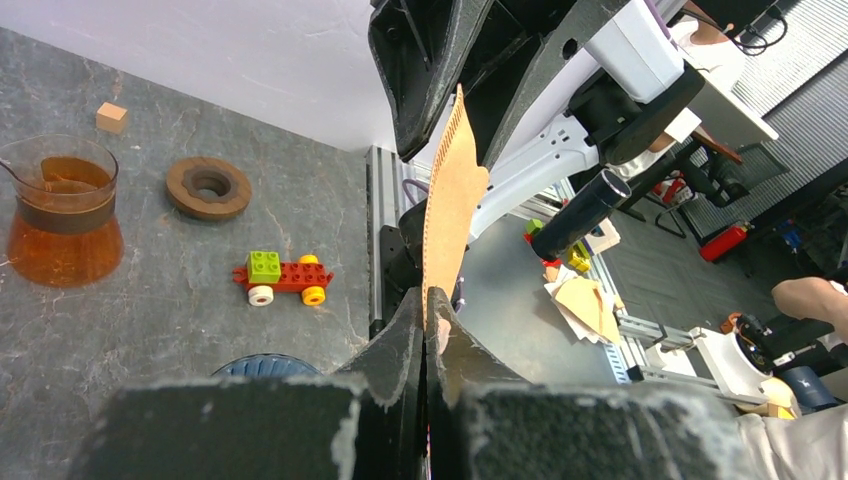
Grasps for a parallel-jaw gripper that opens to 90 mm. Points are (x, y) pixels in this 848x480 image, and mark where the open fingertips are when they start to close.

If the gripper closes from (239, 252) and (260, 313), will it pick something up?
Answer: Yes

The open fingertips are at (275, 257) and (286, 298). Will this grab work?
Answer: Yes

